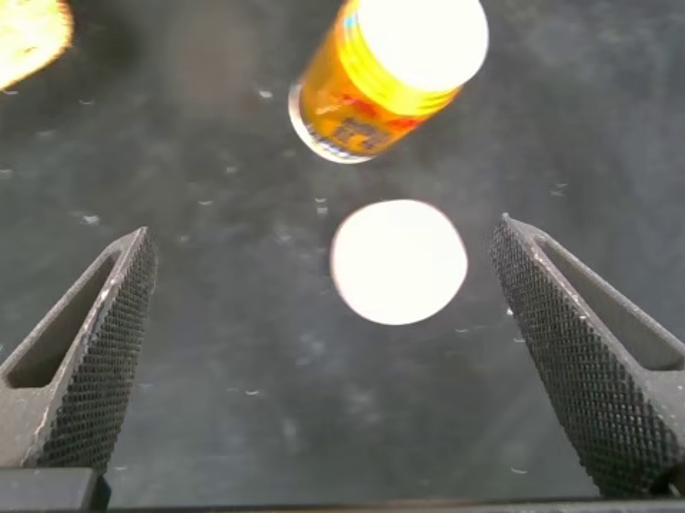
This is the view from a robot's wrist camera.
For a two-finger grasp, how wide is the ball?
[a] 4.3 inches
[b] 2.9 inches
[b]
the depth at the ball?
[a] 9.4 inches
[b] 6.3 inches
[a]
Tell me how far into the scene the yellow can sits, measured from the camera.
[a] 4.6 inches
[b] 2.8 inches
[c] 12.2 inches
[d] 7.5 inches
[d]
